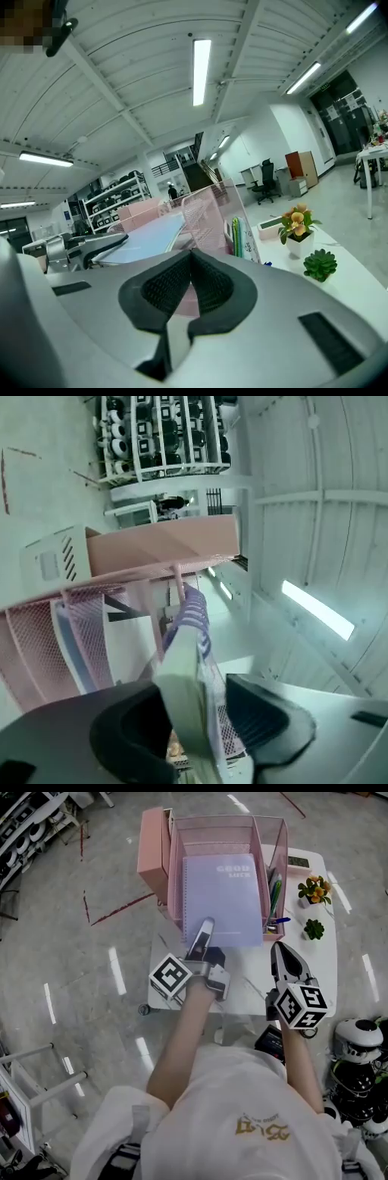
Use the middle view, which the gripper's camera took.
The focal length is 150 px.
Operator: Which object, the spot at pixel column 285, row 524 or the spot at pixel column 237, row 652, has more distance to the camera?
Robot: the spot at pixel column 237, row 652
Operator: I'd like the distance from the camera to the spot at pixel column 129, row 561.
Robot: roughly 0.18 m
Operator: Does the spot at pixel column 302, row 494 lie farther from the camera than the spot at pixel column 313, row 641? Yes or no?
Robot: no
